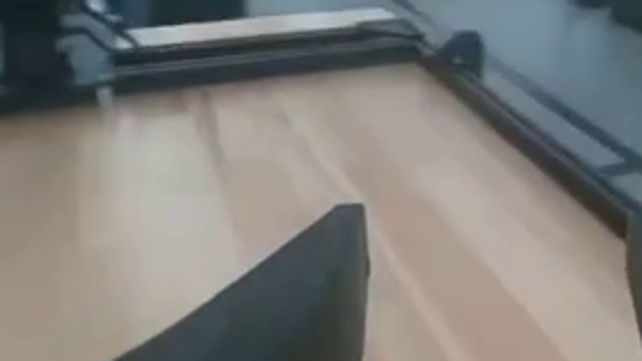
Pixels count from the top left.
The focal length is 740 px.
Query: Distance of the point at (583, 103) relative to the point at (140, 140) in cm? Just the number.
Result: 226.4
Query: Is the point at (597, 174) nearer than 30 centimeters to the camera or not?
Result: Nope.
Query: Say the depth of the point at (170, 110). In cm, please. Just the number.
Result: 66.0
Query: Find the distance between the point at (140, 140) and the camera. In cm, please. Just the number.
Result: 61.2
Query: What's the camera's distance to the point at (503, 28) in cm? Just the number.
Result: 325.7
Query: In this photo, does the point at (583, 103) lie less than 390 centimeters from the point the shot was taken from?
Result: Yep.
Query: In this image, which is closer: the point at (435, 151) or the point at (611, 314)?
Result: point at (611, 314)
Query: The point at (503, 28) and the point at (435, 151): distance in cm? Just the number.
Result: 284.9
